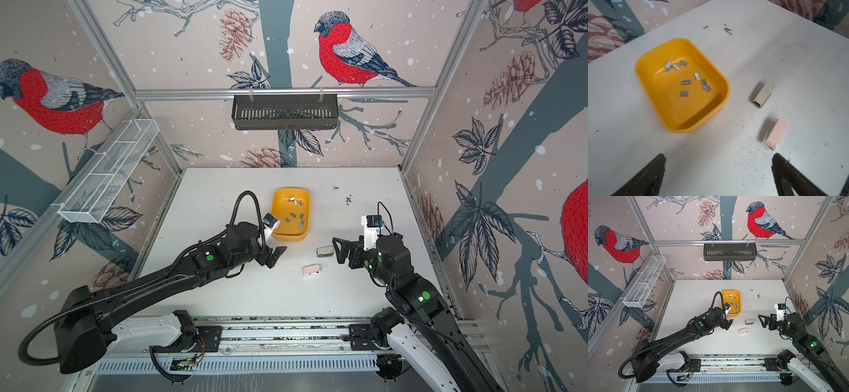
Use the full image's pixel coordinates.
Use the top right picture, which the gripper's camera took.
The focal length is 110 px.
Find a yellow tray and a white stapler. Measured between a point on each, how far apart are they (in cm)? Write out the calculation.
Yellow tray: pixel (680, 130), depth ~ 20.8 cm
White stapler: pixel (763, 94), depth ~ 27.2 cm
Gap in the image plane ~ 19.4 cm
Depth gap = 27.2 - 20.8 = 6.4 cm
Straight-line distance = sqrt(gap in the image plane**2 + depth gap**2) = sqrt(19.4**2 + 6.4**2) = 20.4 cm
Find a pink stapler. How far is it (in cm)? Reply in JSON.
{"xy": [775, 134], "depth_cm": 23.1}
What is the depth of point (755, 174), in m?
0.229
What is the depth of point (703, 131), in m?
0.270
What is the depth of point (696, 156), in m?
0.247
